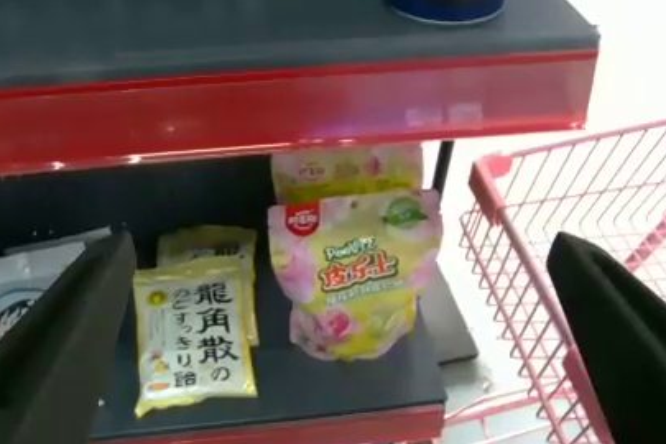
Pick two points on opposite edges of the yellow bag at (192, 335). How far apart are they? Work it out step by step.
Real size ≈ 12.2 cm
Edge pixels: (137, 340), (245, 331)
Size in pixels = sqrt((245 - 137)^2 + (340 - 331)^2) = 108 px
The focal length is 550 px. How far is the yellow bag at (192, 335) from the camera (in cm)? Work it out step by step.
Distance = focal length * real size / size in pixels = 550 * 12.2 / 108 = 62.1 cm
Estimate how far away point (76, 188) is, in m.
0.676
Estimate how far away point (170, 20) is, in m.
0.282
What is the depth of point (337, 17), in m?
0.281
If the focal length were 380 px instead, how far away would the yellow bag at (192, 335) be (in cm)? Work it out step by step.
Distance = focal length * real size / size in pixels = 380 * 12.2 / 108 = 42.9 cm
